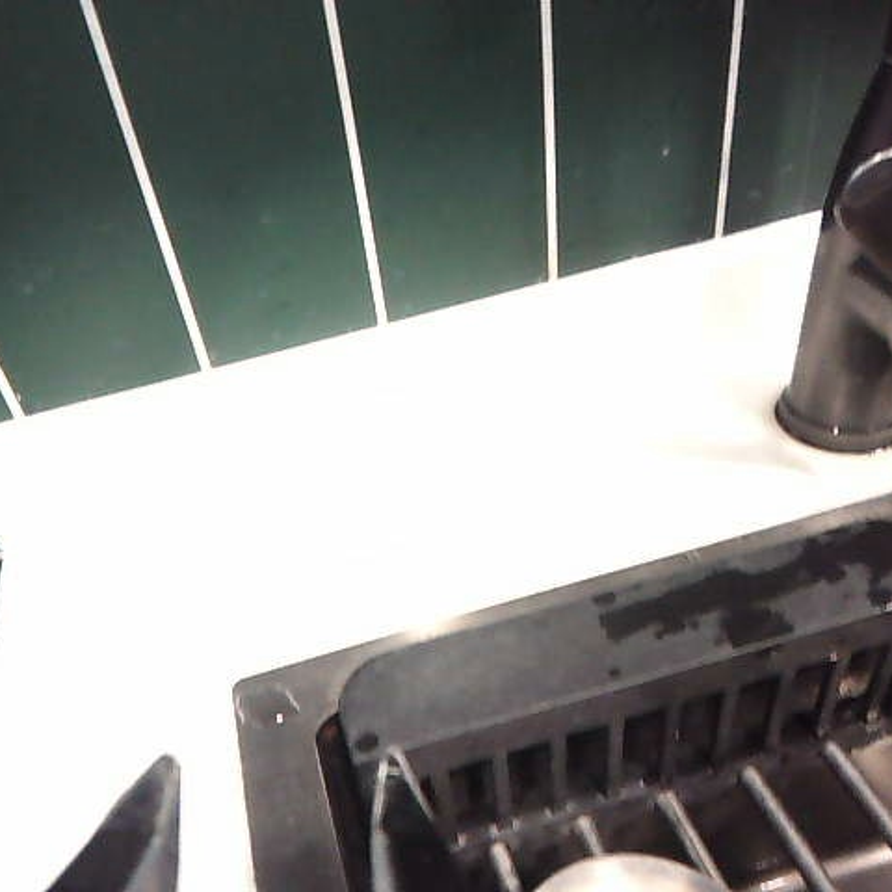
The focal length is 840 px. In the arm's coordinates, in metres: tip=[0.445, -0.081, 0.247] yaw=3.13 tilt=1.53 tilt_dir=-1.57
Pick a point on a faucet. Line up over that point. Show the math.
Faucet: at (872, 311)
Where the gripper would land: below the picture
Offset right in the picture: about 0.173 m
Offset up in the picture: about 0.214 m
Picture right, in the arm's axes = (cos(yaw), sin(yaw)) = (cos(3.13), sin(3.13)) = (-1.000, 0.012)
Picture up, in the arm's axes = (-sin(yaw), cos(yaw)) = (-0.012, -1.000)
Move = offset right * picture right + offset up * picture up = 0.173 * (-1.000, 0.012) + 0.214 * (-0.012, -1.000) = (-0.176, -0.212) m
New position = tip + move = (0.445, -0.081) + (-0.176, -0.212) = (0.269, -0.293) m
Length of the move = sqrt((-0.176)^2 + (-0.212)^2) = 0.276 m
Lined up to begin with (within 0.02 m)? 0.276 >= 0.02, so no
